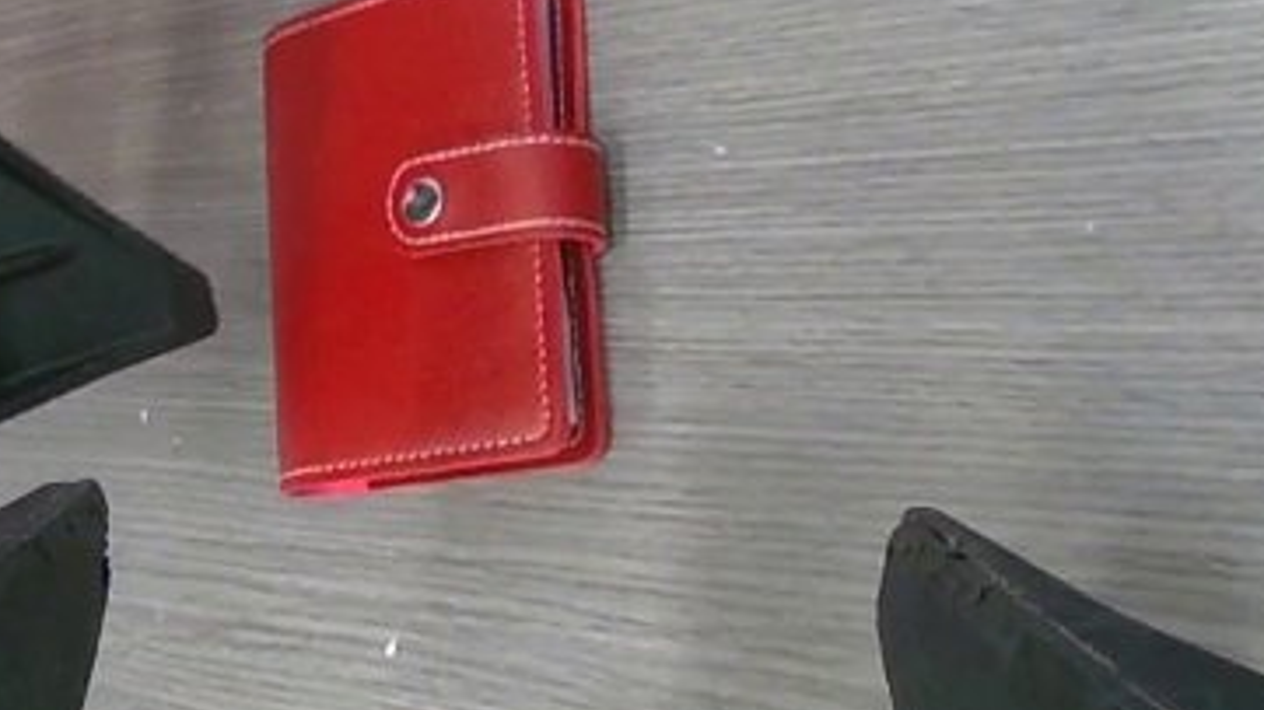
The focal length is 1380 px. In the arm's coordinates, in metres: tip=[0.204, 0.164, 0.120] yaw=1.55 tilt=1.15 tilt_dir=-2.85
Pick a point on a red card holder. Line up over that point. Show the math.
Red card holder: at (428, 152)
Where the gripper would land: (845, 565)
Offset right in the picture: about -0.074 m
Offset up in the picture: about 0.081 m
Picture right, in the arm's axes = (cos(yaw), sin(yaw)) = (cos(1.55), sin(1.55)) = (0.021, 1.000)
Picture up, in the arm's axes = (-sin(yaw), cos(yaw)) = (-1.000, 0.021)
Move = offset right * picture right + offset up * picture up = -0.074 * (0.021, 1.000) + 0.081 * (-1.000, 0.021) = (-0.083, -0.072) m
Goal = tip + move = (0.204, 0.164) + (-0.083, -0.072) = (0.121, 0.092) m
Length of the move = sqrt((-0.083)^2 + (-0.072)^2) = 0.110 m
Lined up before moving (within 0.02 m)? 0.110 >= 0.02, so no
